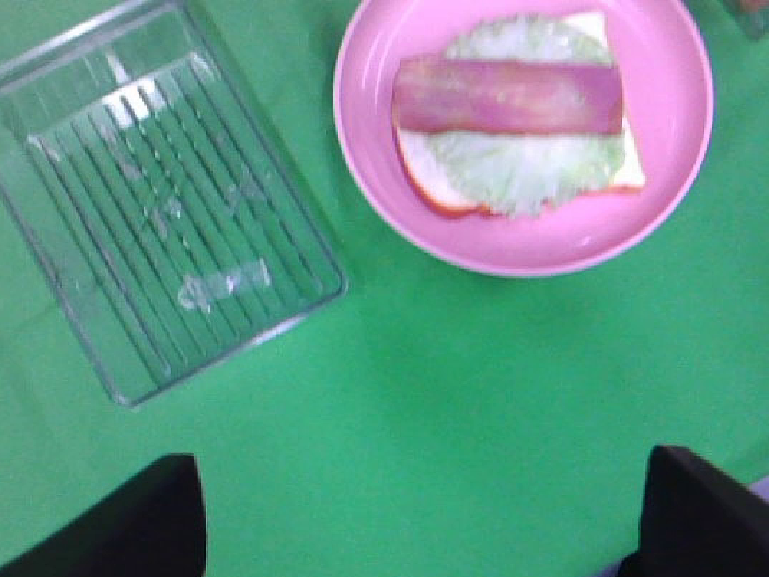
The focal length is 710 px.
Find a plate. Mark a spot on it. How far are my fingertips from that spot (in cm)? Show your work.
Where the fingertips would meet: at (420, 500), depth ≈ 12.1 cm
Plate: at (656, 39), depth ≈ 41.0 cm
Ahead = object depth − fingertip depth = 41.0 − 12.1 = 28.9 cm
Right of the fingertips ≈ 13.5 cm
Down from the fingertips ≈ -18.9 cm
Total distance = √(ahead² + right² + down²) = √(28.9² + 13.5² + (-18.9)²) = 37.1 cm
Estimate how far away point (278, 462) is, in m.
0.403
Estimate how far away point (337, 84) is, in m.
0.390
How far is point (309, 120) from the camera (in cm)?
42.0
